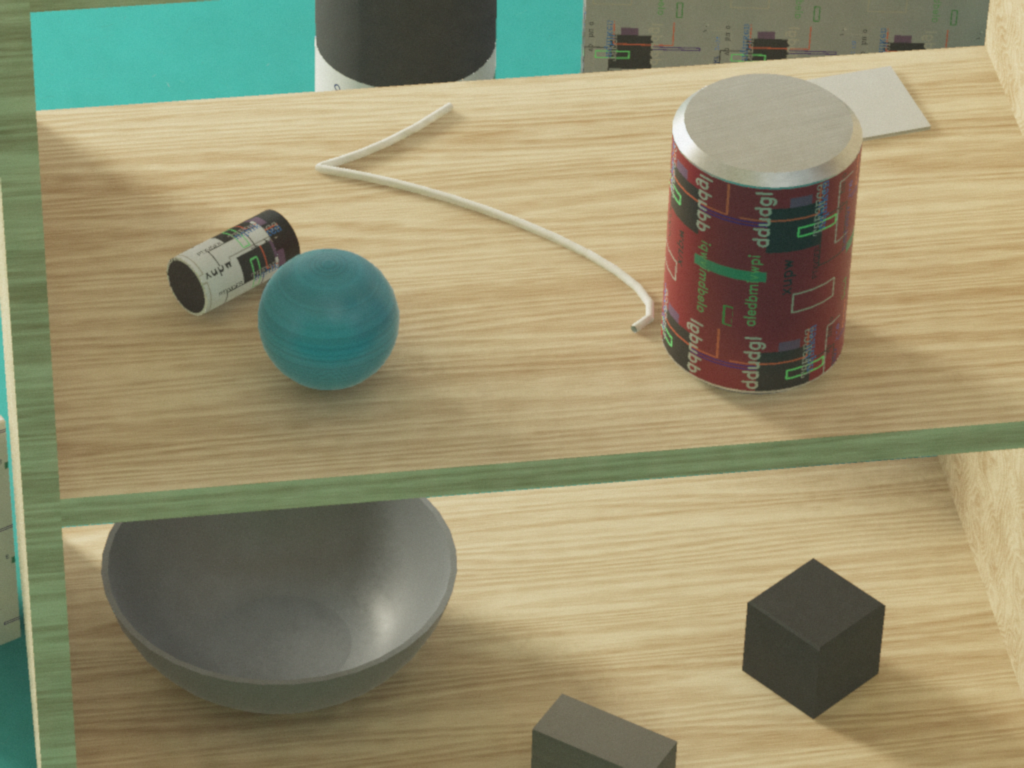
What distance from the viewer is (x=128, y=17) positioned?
7.541 feet

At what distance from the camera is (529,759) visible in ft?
6.017

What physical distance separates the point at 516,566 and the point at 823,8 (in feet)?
0.968

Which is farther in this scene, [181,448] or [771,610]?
[771,610]

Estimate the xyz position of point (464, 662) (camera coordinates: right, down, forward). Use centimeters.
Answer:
(-2.2, 12.6, 188.1)

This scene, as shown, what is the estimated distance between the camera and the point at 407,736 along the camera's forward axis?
72.58 inches

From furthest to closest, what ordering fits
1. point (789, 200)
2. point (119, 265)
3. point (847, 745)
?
1. point (847, 745)
2. point (119, 265)
3. point (789, 200)

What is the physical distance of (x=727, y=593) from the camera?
6.303 ft

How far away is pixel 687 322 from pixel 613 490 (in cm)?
34.1

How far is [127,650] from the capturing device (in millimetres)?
1882

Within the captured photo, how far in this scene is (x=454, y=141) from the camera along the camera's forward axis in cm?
178.3

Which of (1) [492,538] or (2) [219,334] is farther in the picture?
(1) [492,538]

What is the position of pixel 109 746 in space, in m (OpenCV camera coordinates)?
(-0.178, 0.160, 1.834)

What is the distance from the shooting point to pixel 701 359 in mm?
1648

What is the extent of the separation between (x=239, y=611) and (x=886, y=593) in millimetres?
300

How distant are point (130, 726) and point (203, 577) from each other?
92 millimetres

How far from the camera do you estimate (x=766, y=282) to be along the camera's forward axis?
5.296 feet
